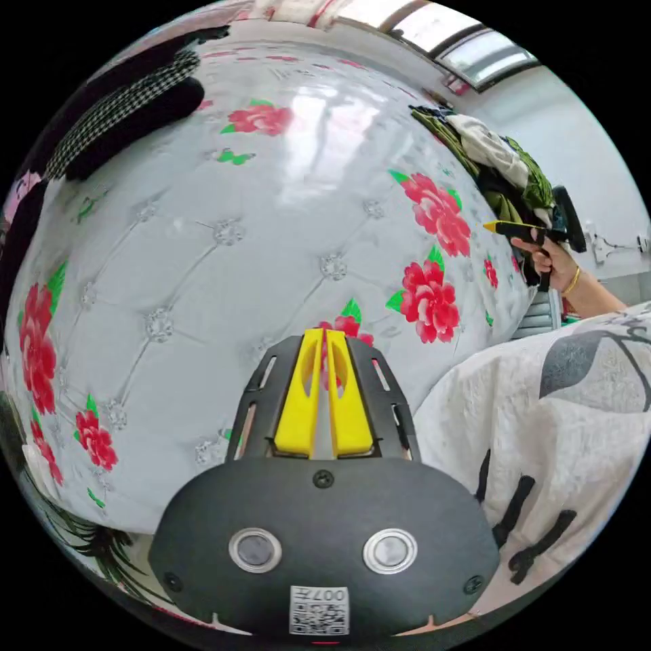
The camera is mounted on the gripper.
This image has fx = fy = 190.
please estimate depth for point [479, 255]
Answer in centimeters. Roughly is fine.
37 cm.
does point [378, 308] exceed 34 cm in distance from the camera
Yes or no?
No.
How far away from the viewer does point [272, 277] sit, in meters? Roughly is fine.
0.21 m.
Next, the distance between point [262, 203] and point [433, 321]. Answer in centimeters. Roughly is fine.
31 cm.
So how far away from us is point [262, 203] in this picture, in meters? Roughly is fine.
0.21 m.
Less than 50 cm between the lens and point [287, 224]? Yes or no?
Yes.
